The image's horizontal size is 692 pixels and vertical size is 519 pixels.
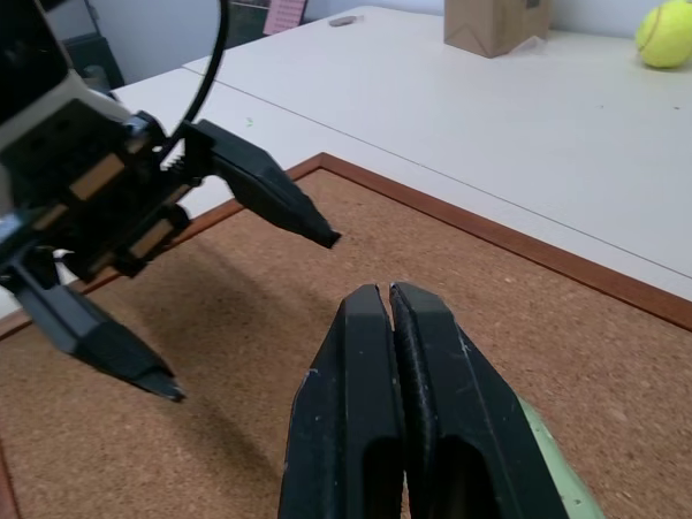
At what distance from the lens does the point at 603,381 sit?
0.192m

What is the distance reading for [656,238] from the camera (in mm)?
282

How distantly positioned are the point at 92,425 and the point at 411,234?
19.9 cm

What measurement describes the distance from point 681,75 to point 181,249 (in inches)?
20.46

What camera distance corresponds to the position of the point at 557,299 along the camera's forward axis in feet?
0.753

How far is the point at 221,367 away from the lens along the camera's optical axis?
0.726 ft

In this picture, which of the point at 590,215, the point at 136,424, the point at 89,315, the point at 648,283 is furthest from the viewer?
the point at 590,215

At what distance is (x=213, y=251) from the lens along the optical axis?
0.974ft

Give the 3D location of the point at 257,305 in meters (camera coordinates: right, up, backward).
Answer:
(-0.049, -0.025, -0.252)

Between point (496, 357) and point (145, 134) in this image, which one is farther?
point (496, 357)

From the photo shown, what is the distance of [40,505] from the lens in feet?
0.586

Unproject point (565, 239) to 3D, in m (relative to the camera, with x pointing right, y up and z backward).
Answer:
(0.141, 0.013, -0.291)

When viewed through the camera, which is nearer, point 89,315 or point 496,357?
point 89,315

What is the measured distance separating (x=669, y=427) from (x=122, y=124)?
0.765ft

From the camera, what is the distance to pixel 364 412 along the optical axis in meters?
0.062

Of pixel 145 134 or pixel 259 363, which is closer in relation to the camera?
pixel 145 134

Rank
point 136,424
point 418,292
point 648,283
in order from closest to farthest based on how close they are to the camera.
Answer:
point 418,292
point 136,424
point 648,283

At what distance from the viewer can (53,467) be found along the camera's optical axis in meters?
0.191

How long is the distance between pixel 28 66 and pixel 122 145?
3.5cm

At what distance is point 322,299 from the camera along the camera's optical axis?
249 mm

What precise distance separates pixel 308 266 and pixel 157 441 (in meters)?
0.123

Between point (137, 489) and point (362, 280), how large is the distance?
146mm

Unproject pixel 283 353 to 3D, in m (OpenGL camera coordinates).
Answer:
(-0.031, -0.046, -0.223)
